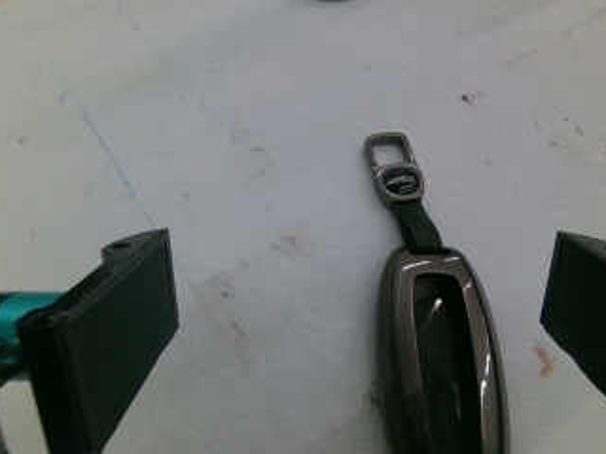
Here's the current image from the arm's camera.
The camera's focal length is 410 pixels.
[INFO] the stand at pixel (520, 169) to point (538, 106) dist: not in this picture
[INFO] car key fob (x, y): (442, 352)
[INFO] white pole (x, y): not found
